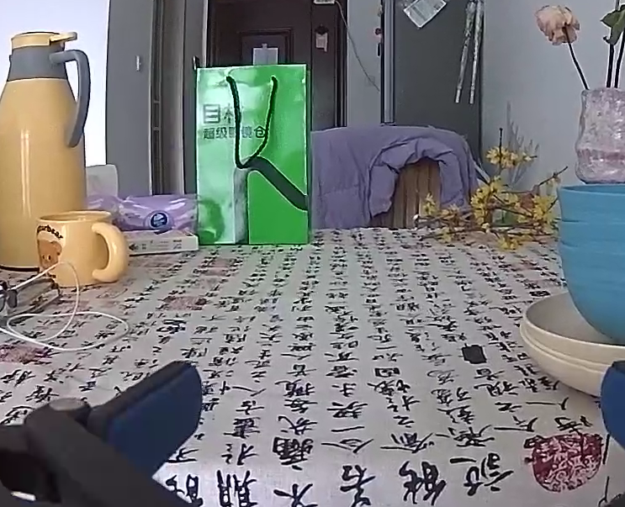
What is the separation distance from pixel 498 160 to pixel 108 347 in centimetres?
60.2

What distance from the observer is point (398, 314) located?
0.558 m

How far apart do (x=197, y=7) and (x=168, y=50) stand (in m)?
0.656

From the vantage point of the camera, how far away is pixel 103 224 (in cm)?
66.5

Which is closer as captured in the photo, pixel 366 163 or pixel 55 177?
pixel 55 177

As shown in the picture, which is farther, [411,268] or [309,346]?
[411,268]

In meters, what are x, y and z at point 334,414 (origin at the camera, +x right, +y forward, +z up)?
(0.011, 0.359, -0.094)

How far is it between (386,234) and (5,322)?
0.616 meters

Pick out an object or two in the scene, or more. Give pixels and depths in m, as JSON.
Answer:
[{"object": "yellow thermos", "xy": [37, 148], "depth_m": 0.735}, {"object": "printed cloth", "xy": [327, 325], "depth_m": 0.529}]

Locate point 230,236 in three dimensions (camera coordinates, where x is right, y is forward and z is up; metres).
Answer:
(-0.123, 0.929, 0.024)

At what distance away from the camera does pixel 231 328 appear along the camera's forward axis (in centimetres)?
53.3

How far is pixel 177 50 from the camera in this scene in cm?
434.0

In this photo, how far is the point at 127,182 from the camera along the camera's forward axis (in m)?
3.356

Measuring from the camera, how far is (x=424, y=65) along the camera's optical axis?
330.2 centimetres

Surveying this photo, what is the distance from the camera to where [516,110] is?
2.637m

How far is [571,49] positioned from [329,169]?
3.393ft

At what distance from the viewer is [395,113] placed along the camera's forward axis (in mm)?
3384
